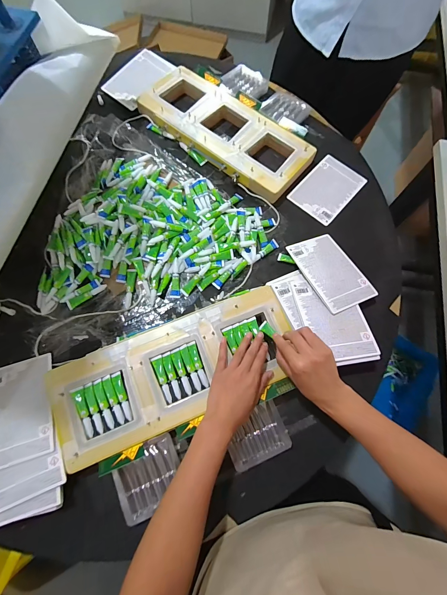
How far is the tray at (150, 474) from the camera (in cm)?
45.6
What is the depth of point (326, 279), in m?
0.57
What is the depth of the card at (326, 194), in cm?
66.3
